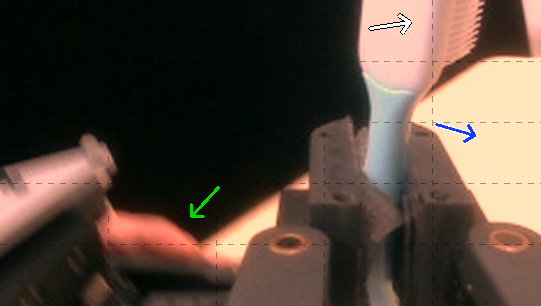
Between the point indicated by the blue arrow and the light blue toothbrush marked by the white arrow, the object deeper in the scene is the point indicated by the blue arrow.
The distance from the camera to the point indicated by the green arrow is 51.4 cm.
